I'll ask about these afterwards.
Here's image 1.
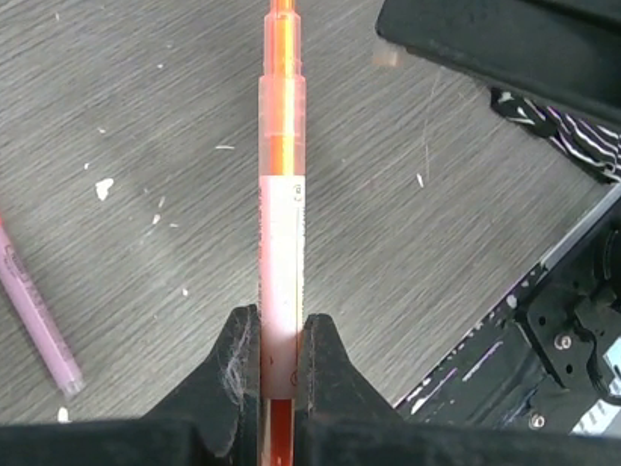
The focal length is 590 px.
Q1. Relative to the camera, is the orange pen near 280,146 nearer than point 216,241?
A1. Yep

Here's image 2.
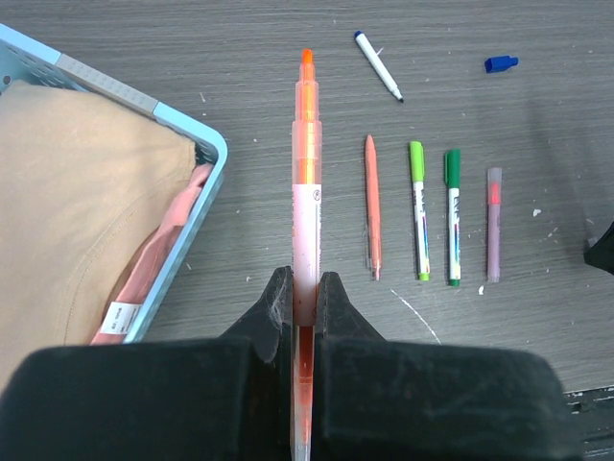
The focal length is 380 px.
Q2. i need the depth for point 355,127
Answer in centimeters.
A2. 38.7

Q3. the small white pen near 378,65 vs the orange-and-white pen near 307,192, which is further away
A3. small white pen

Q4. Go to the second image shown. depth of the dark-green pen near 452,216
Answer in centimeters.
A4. 38.2

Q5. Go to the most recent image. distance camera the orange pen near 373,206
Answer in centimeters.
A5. 37.2

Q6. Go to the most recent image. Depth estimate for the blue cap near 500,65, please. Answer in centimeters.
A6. 40.1

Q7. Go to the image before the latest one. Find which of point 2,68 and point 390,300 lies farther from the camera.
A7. point 390,300

